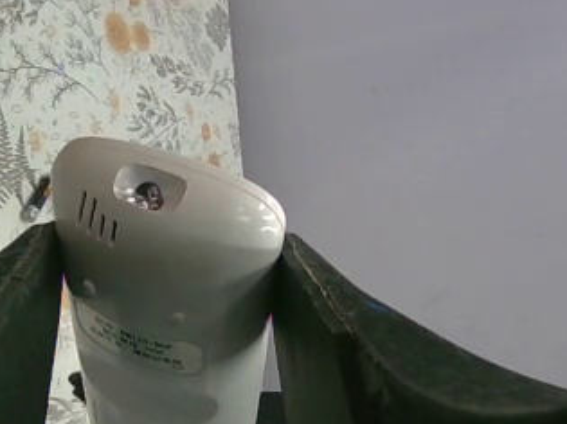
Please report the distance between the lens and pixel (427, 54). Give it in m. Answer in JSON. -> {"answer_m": 0.820}
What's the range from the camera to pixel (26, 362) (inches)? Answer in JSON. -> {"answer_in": 4.2}
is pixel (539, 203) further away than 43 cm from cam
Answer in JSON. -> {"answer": true}
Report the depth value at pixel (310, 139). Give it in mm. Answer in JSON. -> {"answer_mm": 869}
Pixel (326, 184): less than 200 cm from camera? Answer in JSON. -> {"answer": true}
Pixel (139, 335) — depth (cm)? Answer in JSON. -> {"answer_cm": 13.9}
